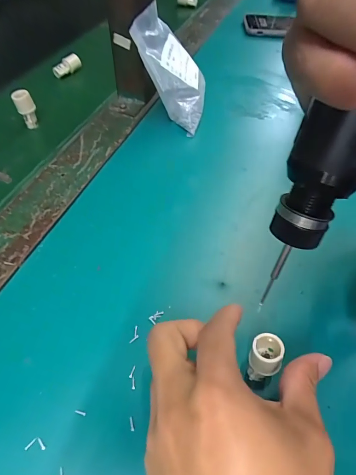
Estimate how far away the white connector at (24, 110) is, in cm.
38.6
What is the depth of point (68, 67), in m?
0.47
